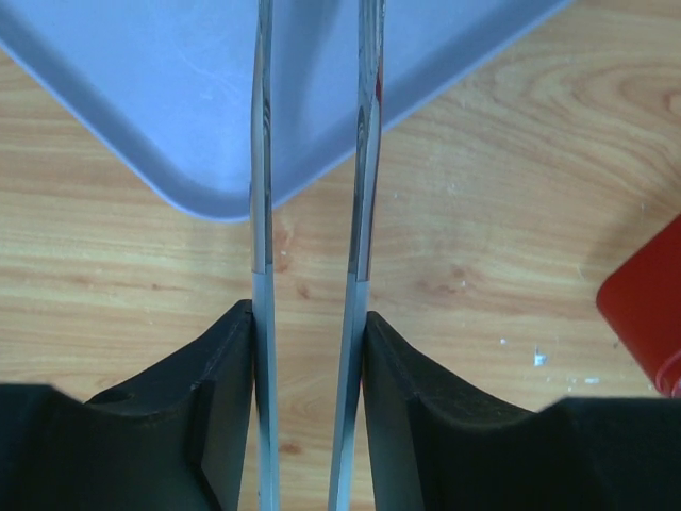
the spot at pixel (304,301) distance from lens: 0.241 meters
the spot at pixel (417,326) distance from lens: 0.253 meters
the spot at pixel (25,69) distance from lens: 0.154 meters
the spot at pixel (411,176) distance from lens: 0.202 meters
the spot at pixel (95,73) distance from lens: 0.167 meters
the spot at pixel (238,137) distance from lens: 0.185 meters
